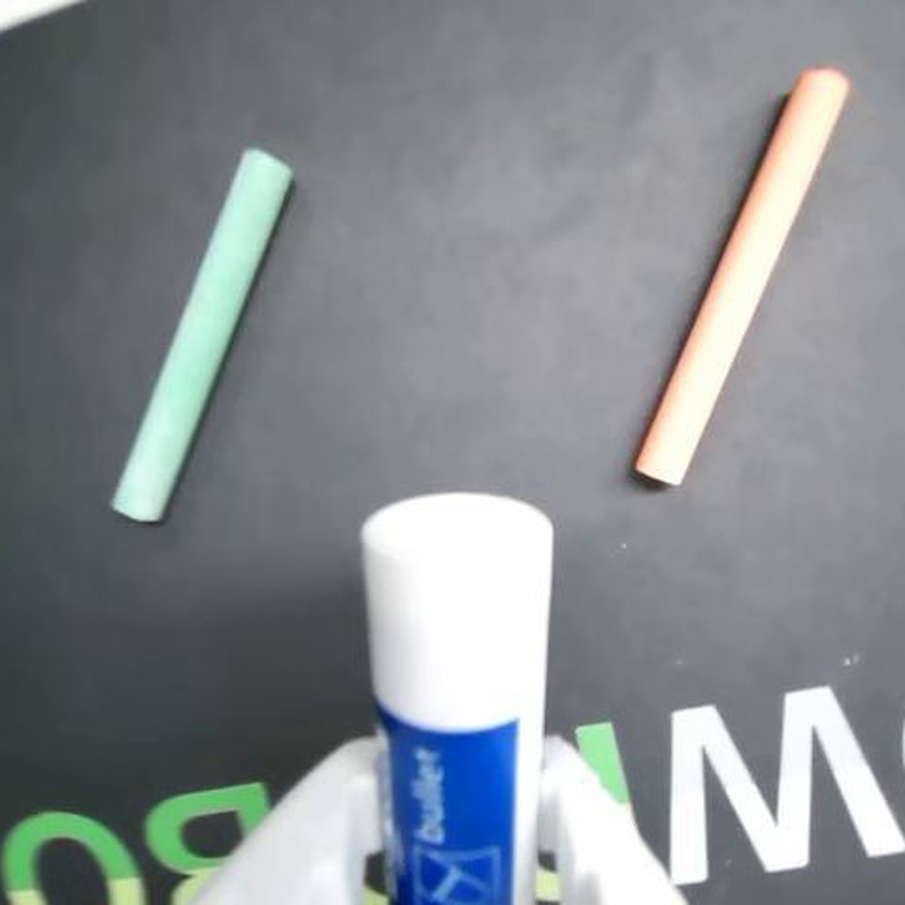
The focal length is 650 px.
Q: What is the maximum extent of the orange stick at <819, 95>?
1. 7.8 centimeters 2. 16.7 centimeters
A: 1
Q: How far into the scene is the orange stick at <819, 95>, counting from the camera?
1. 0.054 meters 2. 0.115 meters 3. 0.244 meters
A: 2
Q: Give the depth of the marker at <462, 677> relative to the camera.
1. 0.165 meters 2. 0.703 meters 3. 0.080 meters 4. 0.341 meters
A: 3
